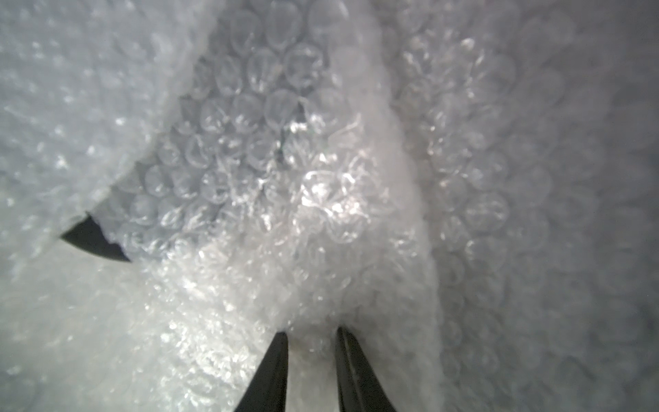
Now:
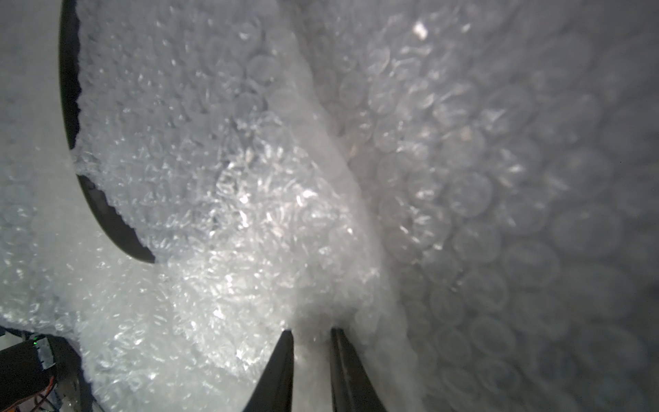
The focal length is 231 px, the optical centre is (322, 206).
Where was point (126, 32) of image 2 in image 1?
out of view
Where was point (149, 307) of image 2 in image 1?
[94, 313]
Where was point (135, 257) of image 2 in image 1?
[76, 249]
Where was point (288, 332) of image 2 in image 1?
moved
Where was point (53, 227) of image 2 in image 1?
out of view
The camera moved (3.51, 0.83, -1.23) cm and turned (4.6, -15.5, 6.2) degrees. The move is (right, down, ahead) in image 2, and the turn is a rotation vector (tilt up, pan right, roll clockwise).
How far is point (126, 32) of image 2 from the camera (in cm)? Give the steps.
Same point in image 1: out of view, so can't triangulate
Depth: about 9.7 cm
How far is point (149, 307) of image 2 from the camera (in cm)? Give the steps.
Same point in image 1: (94, 313)
Lens distortion: small
With the camera's turn undone = (94, 313) rotated by (-4.6, 15.5, -6.2) degrees = (198, 332)
Disparity in x = 198 - 149 = 49 px
Pixels from centre = 198 - 322 = -124 px
Depth = (focal length * move right - pixels from centre * move ahead) / disparity = (231 * 3.51 - (-124) * (-1.23)) / 49 = (810.81 - 152.52) / 49 = 658.29 / 49 = 13.4 cm
